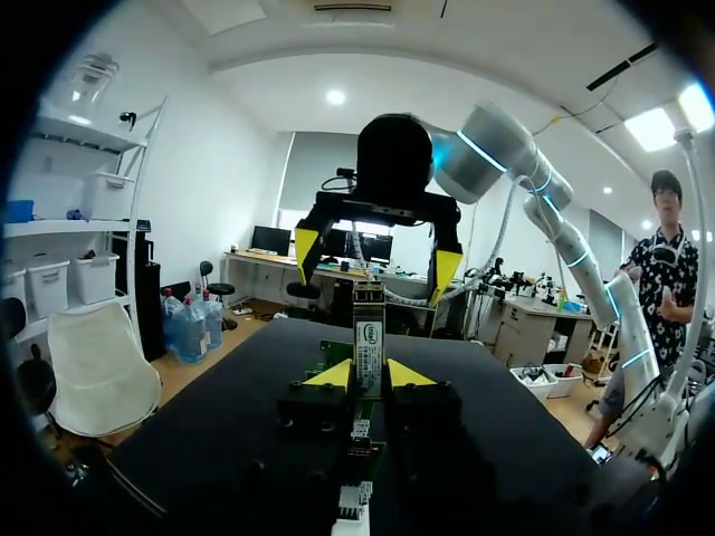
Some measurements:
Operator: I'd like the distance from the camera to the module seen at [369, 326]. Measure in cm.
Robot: Around 12 cm
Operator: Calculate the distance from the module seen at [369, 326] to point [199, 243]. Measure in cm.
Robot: Around 264 cm
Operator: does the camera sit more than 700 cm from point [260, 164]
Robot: No
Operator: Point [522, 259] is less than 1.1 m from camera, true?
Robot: No
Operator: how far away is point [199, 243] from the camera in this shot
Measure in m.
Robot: Around 2.02 m
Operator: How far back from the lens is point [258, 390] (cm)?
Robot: Around 34 cm
